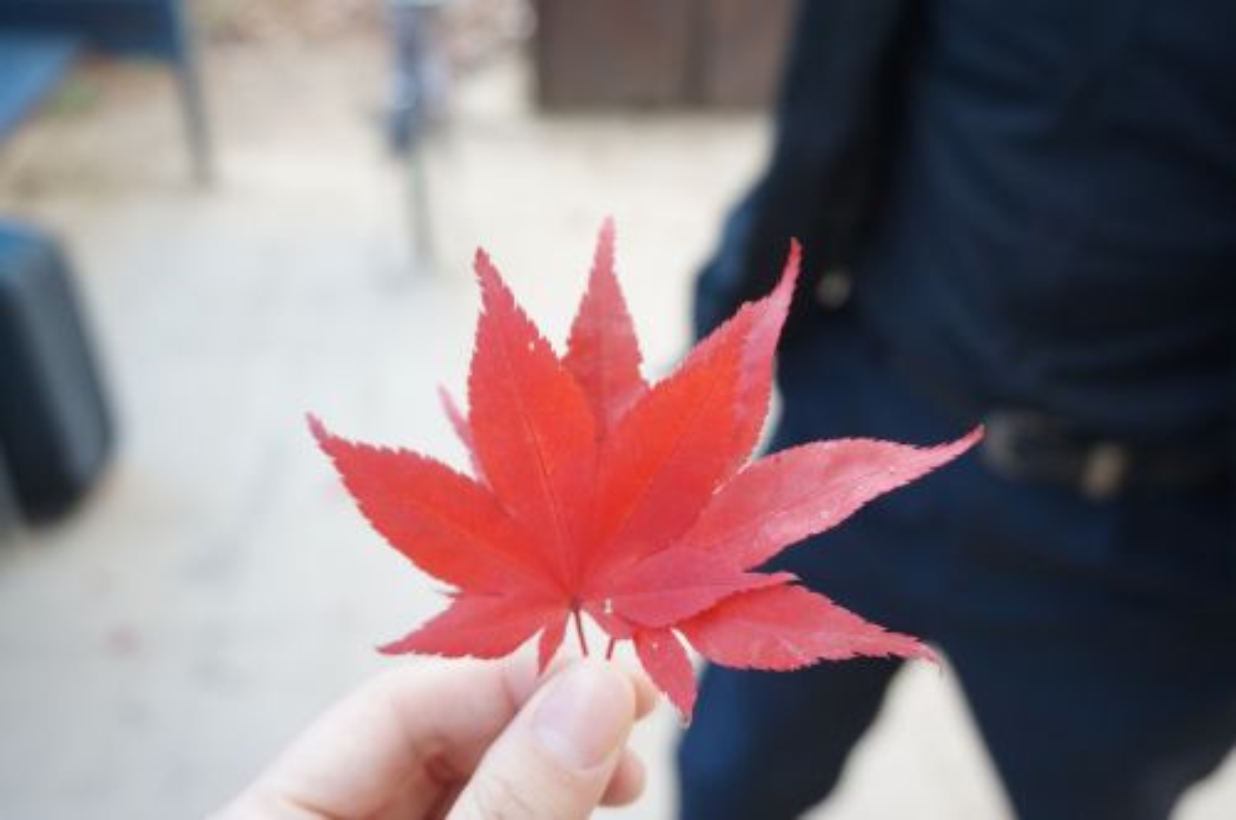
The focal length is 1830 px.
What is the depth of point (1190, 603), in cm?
34.4
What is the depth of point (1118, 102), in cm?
31.9
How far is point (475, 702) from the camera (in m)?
0.282
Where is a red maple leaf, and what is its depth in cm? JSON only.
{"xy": [626, 495], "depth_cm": 23.9}
